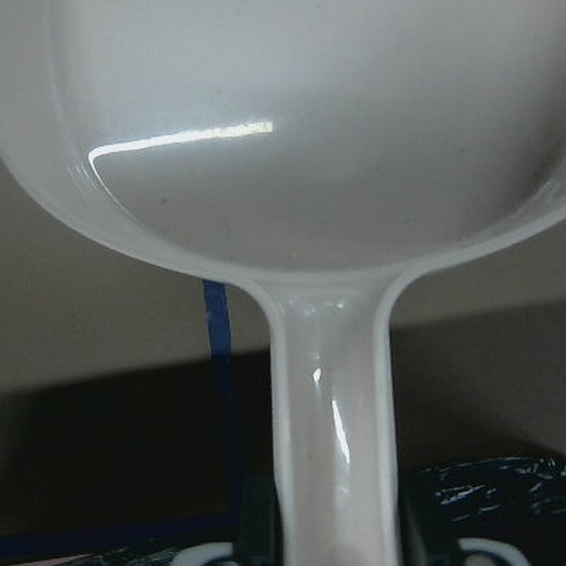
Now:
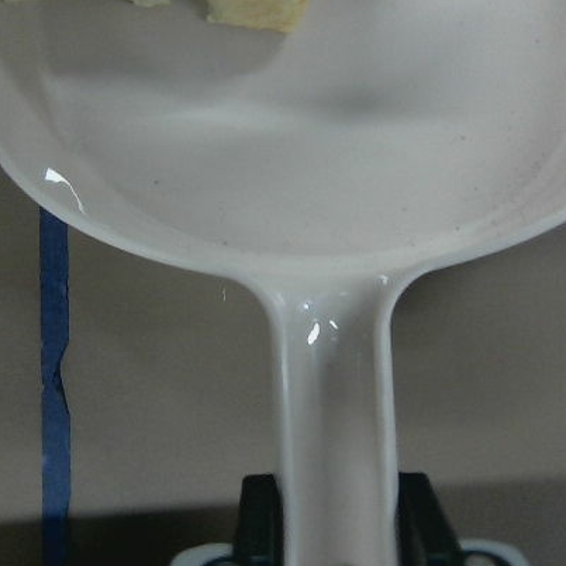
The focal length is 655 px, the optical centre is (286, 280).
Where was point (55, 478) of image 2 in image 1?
[218, 327]
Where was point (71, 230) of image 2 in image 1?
hidden
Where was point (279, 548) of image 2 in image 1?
on the gripper
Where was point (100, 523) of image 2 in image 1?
[254, 360]
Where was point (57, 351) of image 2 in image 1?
hidden
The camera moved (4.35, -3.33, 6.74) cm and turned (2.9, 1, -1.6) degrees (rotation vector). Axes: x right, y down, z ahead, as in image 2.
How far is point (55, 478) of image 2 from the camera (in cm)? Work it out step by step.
Same point in image 1: (218, 327)
Lens distortion: small
With the camera's turn undone = (218, 327) rotated by (-2.9, -1, 1.6) degrees = (204, 359)
Parallax in x = 204 - 55 = 149 px
Pixels from centre = 204 - 286 = -82 px
Depth = (focal length * move right - pixels from centre * move ahead) / parallax = (655 * 4.35 - (-82) * 6.74) / 149 = (2849.25 - (-552.68)) / 149 = 3401.93 / 149 = 22.8 cm
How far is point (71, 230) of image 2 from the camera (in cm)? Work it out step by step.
Same point in image 1: hidden, so can't triangulate
Depth ≈ 23.5 cm
